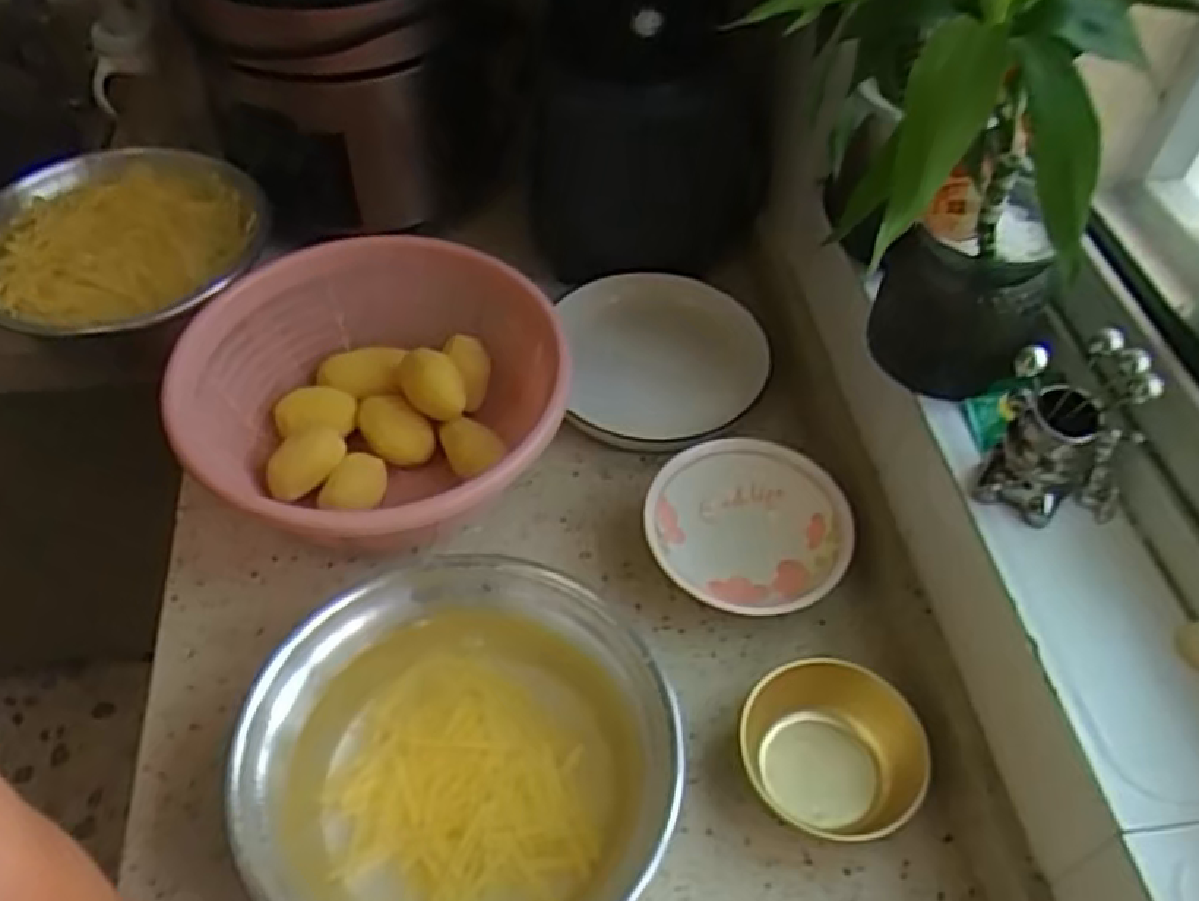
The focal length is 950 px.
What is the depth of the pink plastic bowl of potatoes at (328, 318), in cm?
74.5
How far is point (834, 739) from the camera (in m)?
0.59
